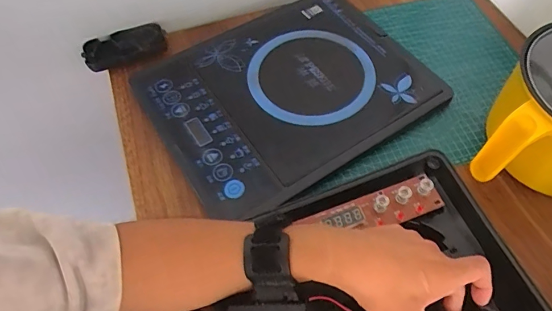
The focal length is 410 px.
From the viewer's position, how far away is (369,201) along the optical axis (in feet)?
1.351

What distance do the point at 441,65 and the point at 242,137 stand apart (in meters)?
0.308

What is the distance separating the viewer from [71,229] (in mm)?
350

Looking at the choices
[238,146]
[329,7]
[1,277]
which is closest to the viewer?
[1,277]

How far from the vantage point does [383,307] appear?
0.308 m

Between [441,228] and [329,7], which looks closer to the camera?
[441,228]

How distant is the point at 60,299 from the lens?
1.042 feet

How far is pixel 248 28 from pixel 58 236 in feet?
1.298

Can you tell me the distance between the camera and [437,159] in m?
0.434

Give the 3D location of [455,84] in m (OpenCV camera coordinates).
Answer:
(0.251, -0.099, 0.544)

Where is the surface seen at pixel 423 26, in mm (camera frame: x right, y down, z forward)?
(232, -202, 611)

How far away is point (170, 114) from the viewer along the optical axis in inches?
20.97

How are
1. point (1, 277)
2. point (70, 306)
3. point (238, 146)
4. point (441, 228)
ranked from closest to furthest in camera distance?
1. point (1, 277)
2. point (70, 306)
3. point (441, 228)
4. point (238, 146)

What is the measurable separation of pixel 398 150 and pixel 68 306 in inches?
14.87

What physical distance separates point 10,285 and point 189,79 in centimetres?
33.7

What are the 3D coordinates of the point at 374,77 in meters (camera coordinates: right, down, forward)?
(0.136, -0.108, 0.543)

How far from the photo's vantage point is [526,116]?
1.214 feet

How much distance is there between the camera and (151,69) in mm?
587

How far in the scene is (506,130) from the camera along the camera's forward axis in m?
0.386

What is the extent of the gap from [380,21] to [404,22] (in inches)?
1.56

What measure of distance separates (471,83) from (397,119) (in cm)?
14.1

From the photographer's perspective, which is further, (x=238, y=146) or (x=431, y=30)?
(x=431, y=30)

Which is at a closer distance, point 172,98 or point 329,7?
point 172,98
